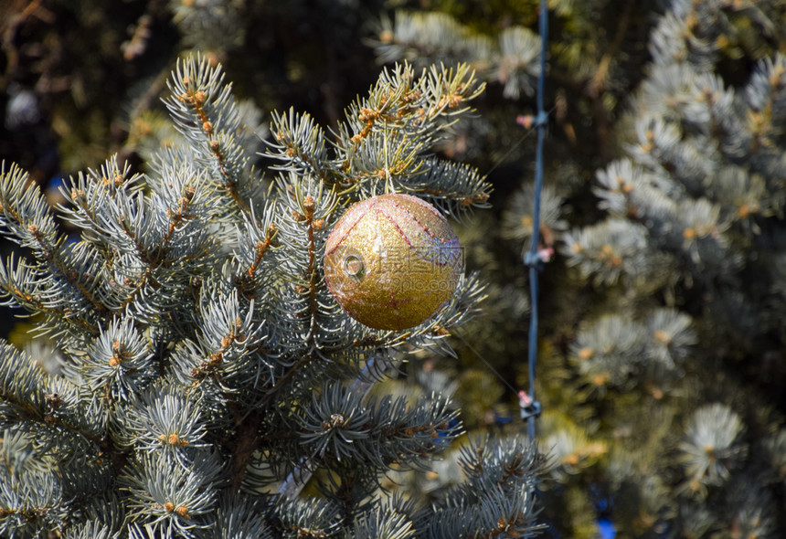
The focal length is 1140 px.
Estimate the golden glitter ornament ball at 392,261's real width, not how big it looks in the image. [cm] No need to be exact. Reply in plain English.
A gripper closing on the golden glitter ornament ball at 392,261 needs an opening of about 8cm.
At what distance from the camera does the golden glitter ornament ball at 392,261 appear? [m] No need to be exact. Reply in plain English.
The z-distance from the camera to the golden glitter ornament ball at 392,261 is 0.66m.
